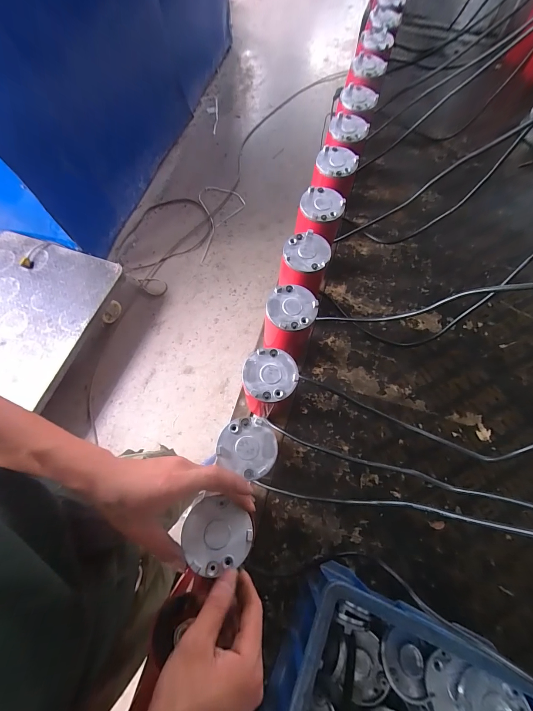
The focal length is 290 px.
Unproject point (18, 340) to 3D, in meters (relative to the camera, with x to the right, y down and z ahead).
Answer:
(-1.119, -0.070, 1.323)

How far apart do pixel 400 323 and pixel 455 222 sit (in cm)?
32.2

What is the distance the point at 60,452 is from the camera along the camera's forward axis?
305mm

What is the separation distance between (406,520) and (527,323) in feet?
1.599

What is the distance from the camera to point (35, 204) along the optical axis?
128.5 centimetres

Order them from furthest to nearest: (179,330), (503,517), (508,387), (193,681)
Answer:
(179,330) → (508,387) → (503,517) → (193,681)

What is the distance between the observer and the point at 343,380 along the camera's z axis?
578 millimetres

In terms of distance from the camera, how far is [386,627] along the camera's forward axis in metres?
0.398

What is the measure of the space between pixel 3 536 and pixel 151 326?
1391 mm

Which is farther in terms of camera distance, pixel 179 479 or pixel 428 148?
pixel 428 148

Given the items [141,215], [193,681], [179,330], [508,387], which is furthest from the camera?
[141,215]

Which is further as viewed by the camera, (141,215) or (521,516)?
(141,215)

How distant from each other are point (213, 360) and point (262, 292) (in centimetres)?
46.5

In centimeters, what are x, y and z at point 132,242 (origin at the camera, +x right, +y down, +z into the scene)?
(-77.2, -65.2, 169.0)

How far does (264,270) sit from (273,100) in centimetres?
153.1

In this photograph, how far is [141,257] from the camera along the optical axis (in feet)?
5.506

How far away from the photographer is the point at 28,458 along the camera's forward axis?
29.4cm

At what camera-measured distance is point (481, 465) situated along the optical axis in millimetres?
521

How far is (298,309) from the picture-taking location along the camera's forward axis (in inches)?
17.09

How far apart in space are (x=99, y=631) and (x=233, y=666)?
214mm

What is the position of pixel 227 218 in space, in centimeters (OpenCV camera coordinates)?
(-23.9, -82.9, 178.5)

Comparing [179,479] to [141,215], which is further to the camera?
[141,215]

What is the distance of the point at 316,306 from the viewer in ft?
1.430
